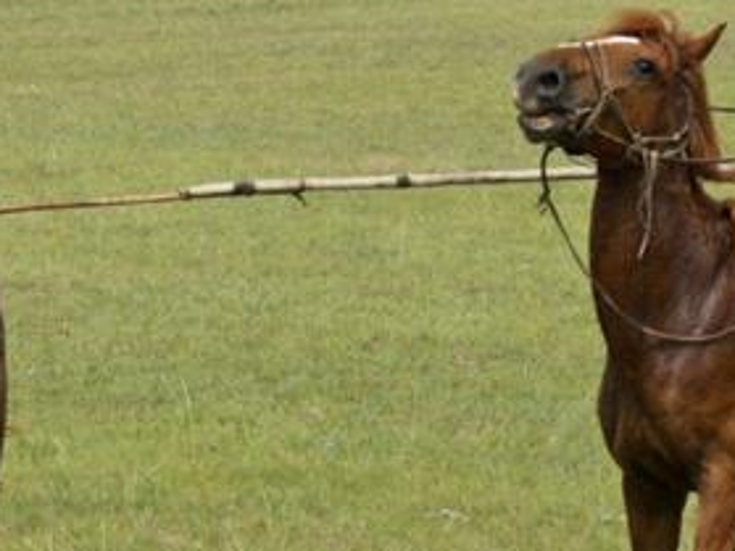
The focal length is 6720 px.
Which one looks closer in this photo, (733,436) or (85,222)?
(733,436)

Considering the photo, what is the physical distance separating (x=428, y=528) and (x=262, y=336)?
29.5 ft

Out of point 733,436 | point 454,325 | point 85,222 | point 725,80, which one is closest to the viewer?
point 733,436

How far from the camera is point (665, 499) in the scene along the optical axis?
62.1 ft

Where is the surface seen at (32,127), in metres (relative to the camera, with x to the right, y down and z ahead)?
(-2.59, -1.14, 51.95)

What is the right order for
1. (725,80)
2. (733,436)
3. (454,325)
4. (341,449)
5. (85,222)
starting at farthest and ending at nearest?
(725,80) → (85,222) → (454,325) → (341,449) → (733,436)

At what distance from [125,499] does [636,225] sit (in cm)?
841

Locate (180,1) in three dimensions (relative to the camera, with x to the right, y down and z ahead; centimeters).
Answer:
(-199, -292, 7159)

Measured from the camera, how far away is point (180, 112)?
54.3m

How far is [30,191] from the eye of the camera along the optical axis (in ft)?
147

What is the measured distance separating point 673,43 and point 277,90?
1520 inches

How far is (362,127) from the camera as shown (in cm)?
5260

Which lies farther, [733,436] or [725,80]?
[725,80]

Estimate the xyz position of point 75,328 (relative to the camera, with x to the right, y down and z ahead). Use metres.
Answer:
(-1.55, 0.28, 35.59)

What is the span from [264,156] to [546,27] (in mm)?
17959

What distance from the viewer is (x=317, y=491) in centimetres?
2732

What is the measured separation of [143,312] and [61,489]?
918 centimetres

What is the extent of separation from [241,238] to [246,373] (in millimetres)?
8813

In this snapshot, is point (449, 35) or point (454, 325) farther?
point (449, 35)

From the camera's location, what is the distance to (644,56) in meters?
18.4

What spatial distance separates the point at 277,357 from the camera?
3386cm

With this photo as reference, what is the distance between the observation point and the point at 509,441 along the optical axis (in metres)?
29.8

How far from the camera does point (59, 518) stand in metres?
26.3
